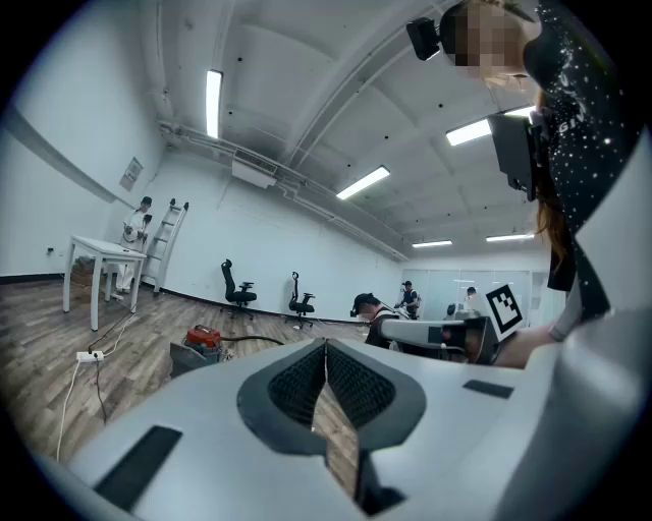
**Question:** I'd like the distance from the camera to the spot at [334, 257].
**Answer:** Approx. 4.66 metres

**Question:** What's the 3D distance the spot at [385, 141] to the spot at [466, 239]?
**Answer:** Approx. 4.37 metres

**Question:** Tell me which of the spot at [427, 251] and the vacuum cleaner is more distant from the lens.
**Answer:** The spot at [427, 251]

